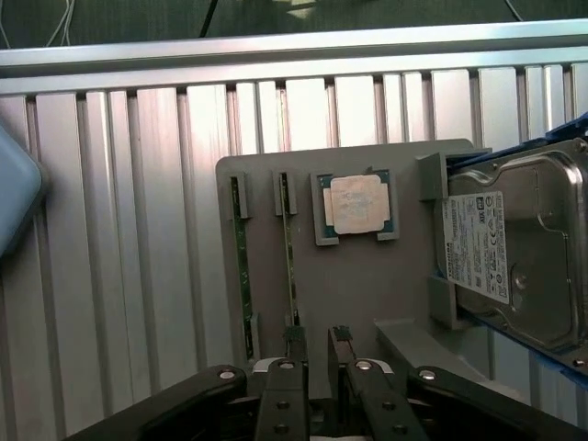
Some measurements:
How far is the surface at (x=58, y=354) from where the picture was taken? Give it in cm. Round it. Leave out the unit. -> 29
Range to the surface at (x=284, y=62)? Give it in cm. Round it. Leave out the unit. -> 29
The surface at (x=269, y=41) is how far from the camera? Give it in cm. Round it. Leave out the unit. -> 29
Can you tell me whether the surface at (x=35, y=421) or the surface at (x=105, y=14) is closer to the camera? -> surface at (x=35, y=421)
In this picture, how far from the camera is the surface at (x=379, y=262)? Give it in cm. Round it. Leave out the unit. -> 29
